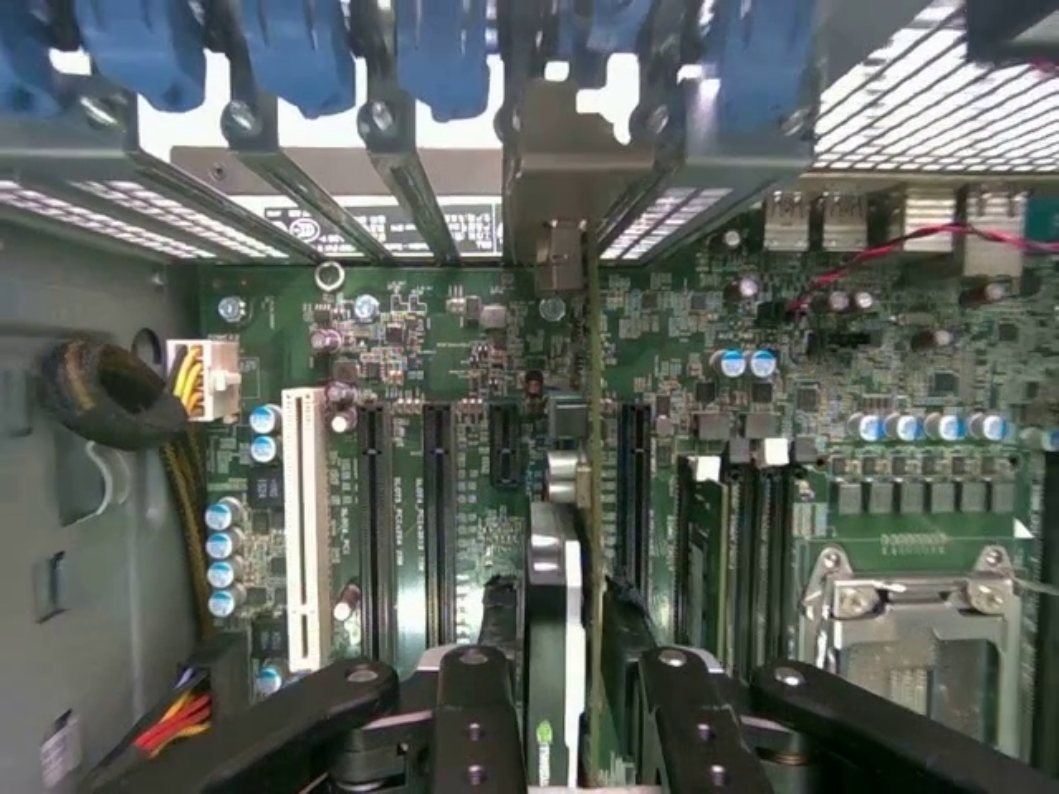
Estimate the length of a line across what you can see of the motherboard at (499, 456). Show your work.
Physical size ≈ 27.3 cm
Opposite edges: (209, 434), (1039, 498)
Apparent size = √((1039 − 209)² + (498 − 434)²) = 832 px
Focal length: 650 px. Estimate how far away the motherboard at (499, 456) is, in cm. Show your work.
Depth = focal length × physical size ÷ apparent size = 650 × 27.3 ÷ 832 = 21.3 cm
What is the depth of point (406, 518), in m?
0.209
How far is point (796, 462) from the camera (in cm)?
19.7
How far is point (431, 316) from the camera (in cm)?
20.6
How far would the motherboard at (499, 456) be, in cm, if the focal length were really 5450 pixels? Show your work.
Depth = focal length × physical size ÷ apparent size = 5450 × 27.3 ÷ 832 = 178.8 cm
